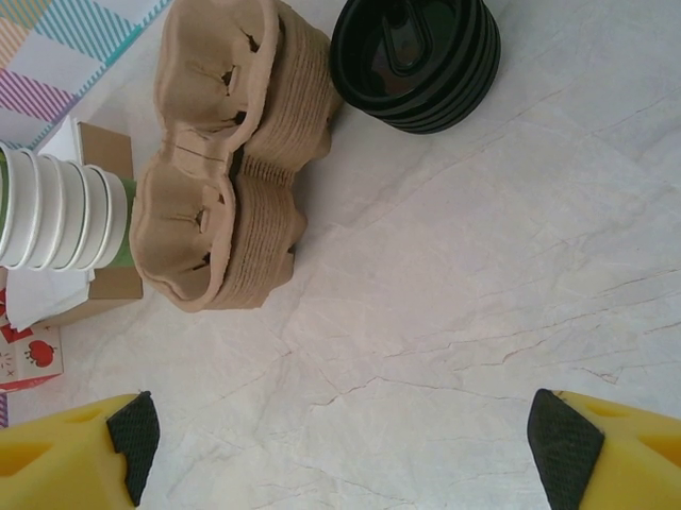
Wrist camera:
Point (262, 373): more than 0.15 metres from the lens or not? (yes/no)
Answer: yes
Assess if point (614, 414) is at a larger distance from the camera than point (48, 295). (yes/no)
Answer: no
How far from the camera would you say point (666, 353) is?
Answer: approx. 0.212 metres
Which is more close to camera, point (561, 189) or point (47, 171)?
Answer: point (561, 189)
